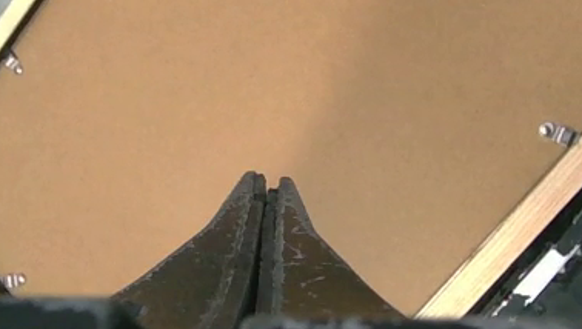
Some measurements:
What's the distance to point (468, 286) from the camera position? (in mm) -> I'd estimate 333 mm.
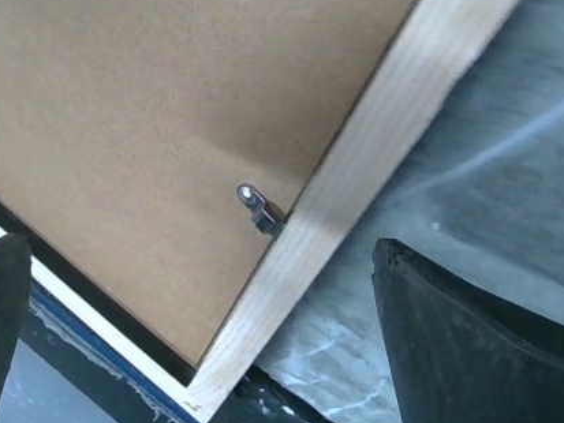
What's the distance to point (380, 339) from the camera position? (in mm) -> I'd estimate 198 mm.
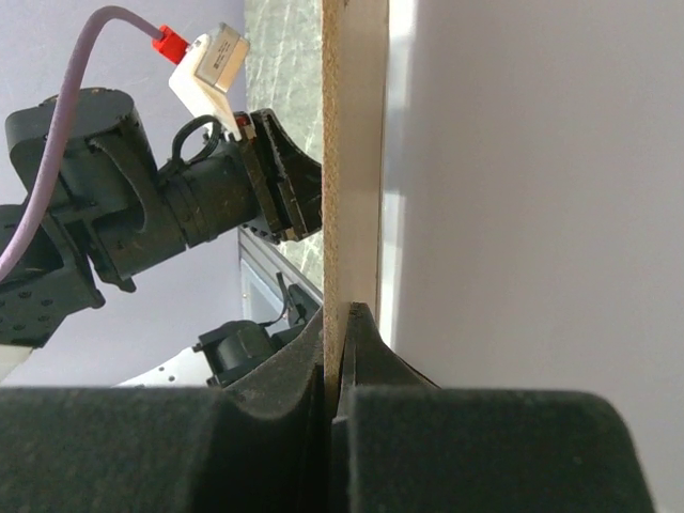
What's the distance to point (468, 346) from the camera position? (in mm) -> I'd estimate 364 mm.
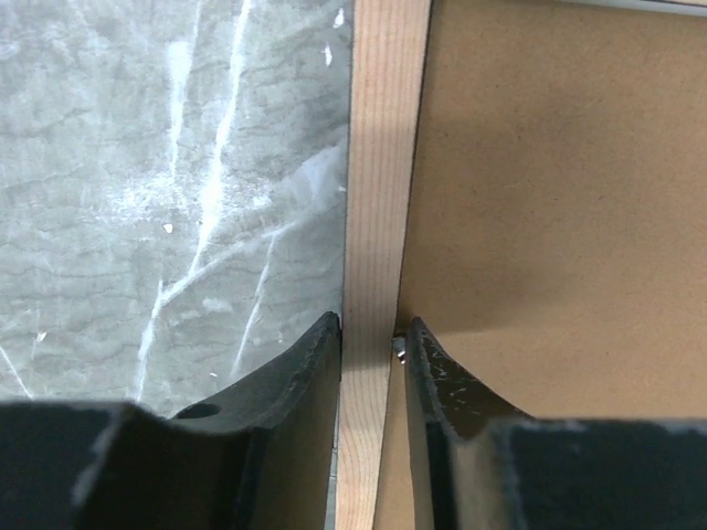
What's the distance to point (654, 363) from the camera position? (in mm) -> I'd estimate 166 mm.
